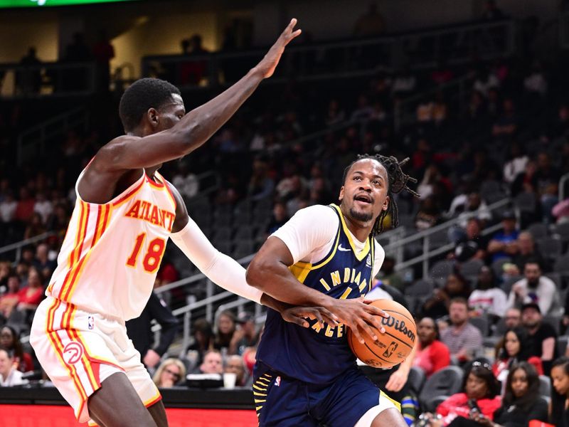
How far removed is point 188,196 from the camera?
56.5 ft

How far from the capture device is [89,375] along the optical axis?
388 centimetres

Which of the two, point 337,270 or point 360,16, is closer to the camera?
point 337,270

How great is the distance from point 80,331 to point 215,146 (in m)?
15.3

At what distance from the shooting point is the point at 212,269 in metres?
4.71

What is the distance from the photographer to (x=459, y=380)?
8.34 meters

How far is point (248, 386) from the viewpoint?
332 inches

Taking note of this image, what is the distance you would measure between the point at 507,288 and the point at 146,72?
498 inches

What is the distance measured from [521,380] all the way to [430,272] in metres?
5.10

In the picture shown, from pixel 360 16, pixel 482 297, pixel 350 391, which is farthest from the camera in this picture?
pixel 360 16

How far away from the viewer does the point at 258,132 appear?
18.8 metres

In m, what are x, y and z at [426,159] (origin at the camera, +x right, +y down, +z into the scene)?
(2.25, -0.86, 15.09)

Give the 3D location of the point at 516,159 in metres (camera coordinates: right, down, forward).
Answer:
(3.39, -0.79, 13.96)

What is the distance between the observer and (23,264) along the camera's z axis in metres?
15.0

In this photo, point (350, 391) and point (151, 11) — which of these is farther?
point (151, 11)

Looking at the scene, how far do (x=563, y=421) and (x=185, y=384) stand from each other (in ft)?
10.3

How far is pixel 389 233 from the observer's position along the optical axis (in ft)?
45.8

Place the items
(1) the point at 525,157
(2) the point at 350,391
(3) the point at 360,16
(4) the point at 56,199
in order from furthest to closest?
(3) the point at 360,16 → (4) the point at 56,199 → (1) the point at 525,157 → (2) the point at 350,391

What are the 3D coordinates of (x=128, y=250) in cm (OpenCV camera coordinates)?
(-67, 16, 409)

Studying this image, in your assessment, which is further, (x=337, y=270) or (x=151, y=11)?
(x=151, y=11)

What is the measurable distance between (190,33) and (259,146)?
20.2 ft

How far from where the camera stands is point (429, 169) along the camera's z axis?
14195mm

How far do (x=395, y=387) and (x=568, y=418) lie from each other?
61.0 inches
